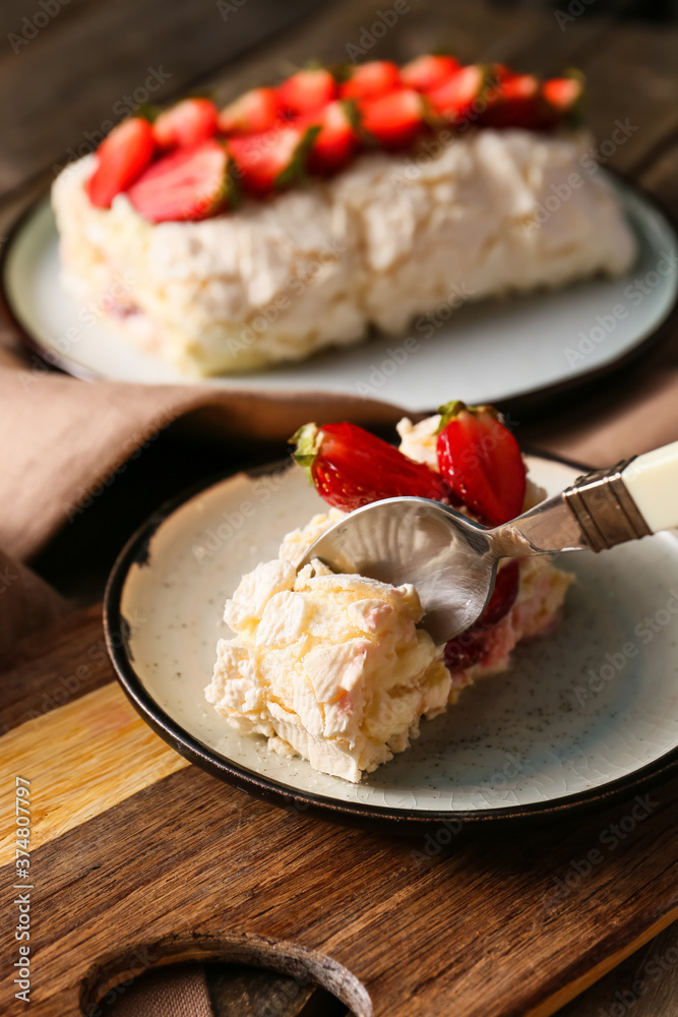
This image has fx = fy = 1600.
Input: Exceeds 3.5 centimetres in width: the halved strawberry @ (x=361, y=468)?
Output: no
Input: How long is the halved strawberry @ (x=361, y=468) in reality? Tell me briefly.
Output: About 4.5 centimetres.
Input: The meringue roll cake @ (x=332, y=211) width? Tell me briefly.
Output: Best guess: 10.3 centimetres.
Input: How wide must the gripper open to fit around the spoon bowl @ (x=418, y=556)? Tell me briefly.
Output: Approximately 4.4 centimetres.
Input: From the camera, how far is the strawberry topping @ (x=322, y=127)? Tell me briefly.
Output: Roughly 59.8 centimetres from the viewpoint.
